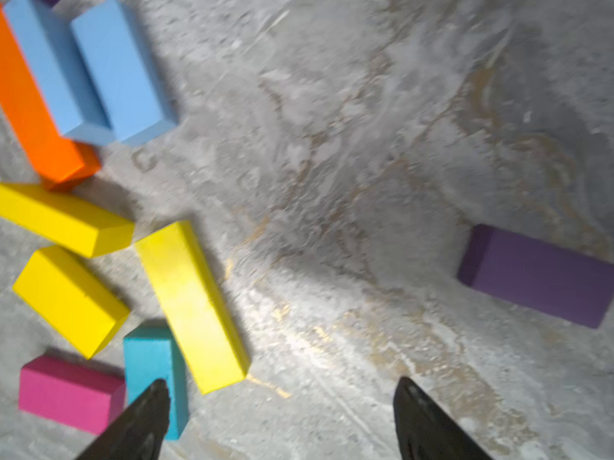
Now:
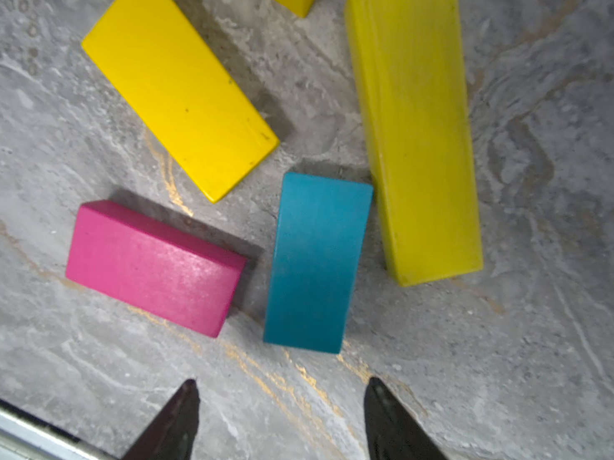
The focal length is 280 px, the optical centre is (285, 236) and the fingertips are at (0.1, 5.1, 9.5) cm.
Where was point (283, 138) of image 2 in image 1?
[131, 309]
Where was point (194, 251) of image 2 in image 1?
[89, 386]
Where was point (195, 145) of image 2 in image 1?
[74, 330]
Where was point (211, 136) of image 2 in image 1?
[81, 325]
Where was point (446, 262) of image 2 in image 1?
[223, 377]
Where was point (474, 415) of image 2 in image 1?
out of view
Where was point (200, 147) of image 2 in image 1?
[77, 330]
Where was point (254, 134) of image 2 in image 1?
[102, 321]
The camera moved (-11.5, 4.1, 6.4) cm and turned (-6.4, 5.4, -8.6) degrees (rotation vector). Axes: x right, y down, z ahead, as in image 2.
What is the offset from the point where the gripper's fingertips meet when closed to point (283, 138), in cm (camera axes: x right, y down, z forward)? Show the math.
Match in image 1: (131, 309)
Lens distortion: small
With the camera's turn undone = (131, 309) rotated by (6.4, -5.4, 8.6) degrees = (91, 253)
Shift in x = 91 − 283 = -192 px
Pixels from centre = 91 − 285 = -194 px
Depth = (focal length × move right − pixels from centre × move ahead) / shift = (280 × (-11.5) − (-194) × 6.4) / (-192) = (-3220 − (-1241.6)) / (-192) = -1978.4 / (-192) = 10.3 cm
Right of the camera ≈ -0.1 cm
Down from the camera ≈ -3.4 cm
From the fingertips = (right, down, depth) − fingertips = (-0.1, -3.4, 10.3) − (0.1, 5.1, 9.5) = (-0.2, -8.5, 0.8) cm
Between the fingers? no
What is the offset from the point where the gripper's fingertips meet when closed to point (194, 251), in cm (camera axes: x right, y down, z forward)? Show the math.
Match in image 1: (89, 386)
Lens distortion: small
With the camera's turn undone = (89, 386) rotated by (6.4, -5.4, 8.6) degrees = (39, 325)
Shift in x = 39 − 194 = -155 px
Pixels from centre = 39 − 285 = -246 px
Depth = (focal length × move right − pixels from centre × move ahead) / shift = (280 × (-11.5) − (-246) × 6.4) / (-155) = (-3220 − (-1574.4)) / (-155) = -1645.6 / (-155) = 10.6 cm
Right of the camera = (x − centre x) × depth / focal length = (194 − 285) × 10.6 / 280 = -3.4 cm
Down from the camera = (y − centre y) × depth / focal length = (251 − 236) × 10.6 / 280 = 0.6 cm
From the fingertips = (right, down, depth) − fingertips = (-3.4, 0.6, 10.6) − (0.1, 5.1, 9.5) = (-3.5, -4.5, 1.1) cm
Between the fingers? no
